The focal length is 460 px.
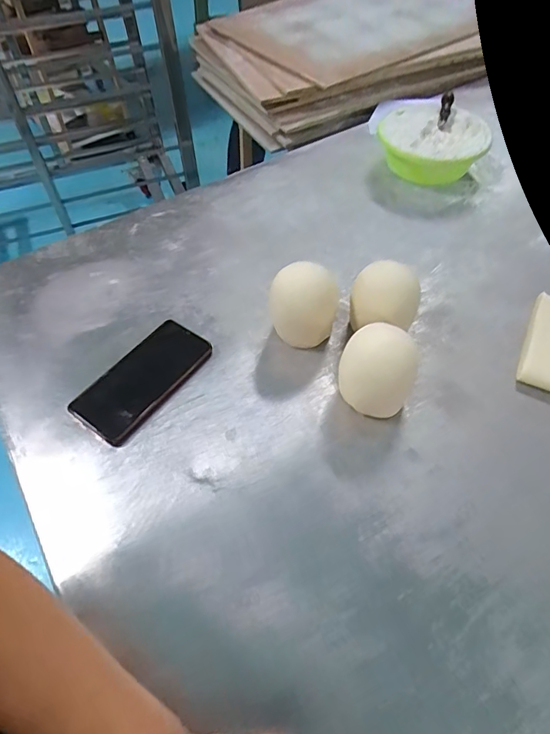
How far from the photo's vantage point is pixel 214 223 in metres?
0.685

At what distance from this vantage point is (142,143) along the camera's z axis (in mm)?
1879

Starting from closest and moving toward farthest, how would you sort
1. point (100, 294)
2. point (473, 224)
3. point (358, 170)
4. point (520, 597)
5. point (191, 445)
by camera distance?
point (520, 597)
point (191, 445)
point (100, 294)
point (473, 224)
point (358, 170)

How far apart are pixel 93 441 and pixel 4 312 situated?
0.247 meters

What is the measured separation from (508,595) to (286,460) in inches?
8.79

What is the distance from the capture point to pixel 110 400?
49.5 cm

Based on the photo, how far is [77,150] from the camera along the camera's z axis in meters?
1.902

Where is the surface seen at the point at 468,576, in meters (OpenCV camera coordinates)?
(0.166, 0.180, 0.394)

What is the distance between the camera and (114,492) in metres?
0.442

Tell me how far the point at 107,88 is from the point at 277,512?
6.130 feet

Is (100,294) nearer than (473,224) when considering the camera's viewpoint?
Yes

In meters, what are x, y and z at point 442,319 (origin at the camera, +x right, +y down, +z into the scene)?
(0.208, -0.059, 0.569)

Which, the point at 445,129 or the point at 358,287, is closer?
the point at 358,287

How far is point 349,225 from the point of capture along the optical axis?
691 mm

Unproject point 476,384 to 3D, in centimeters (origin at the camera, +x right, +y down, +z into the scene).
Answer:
(22.5, 1.9, 51.0)

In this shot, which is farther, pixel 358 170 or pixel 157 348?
pixel 358 170

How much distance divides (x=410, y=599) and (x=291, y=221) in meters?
0.523

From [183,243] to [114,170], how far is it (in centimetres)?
145.8

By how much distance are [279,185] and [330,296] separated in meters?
0.319

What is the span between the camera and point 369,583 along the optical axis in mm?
388

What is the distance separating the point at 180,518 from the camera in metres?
0.427

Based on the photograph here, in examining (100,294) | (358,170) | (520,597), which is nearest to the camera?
(520,597)

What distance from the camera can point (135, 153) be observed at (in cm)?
184.8
